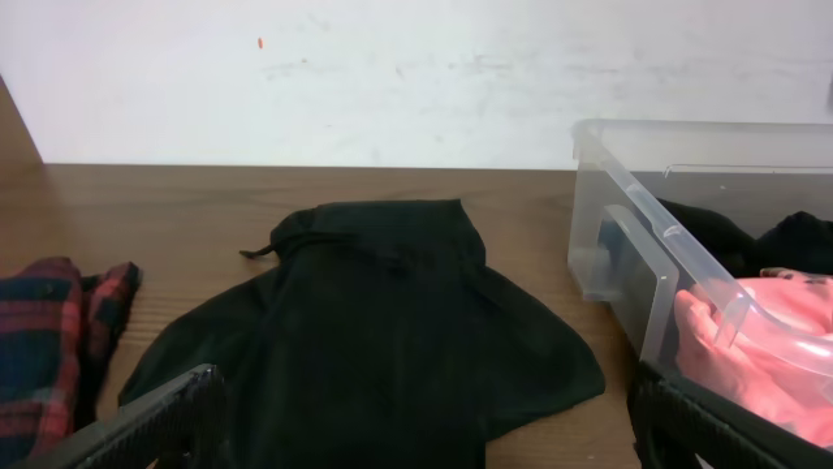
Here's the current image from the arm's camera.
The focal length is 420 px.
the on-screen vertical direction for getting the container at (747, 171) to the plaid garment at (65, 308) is down
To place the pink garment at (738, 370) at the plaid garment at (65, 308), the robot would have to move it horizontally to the left in the image.
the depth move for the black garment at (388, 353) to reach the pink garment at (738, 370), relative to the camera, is closer
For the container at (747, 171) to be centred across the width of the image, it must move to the left.
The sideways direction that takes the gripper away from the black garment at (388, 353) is right.
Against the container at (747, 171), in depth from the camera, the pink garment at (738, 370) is closer.
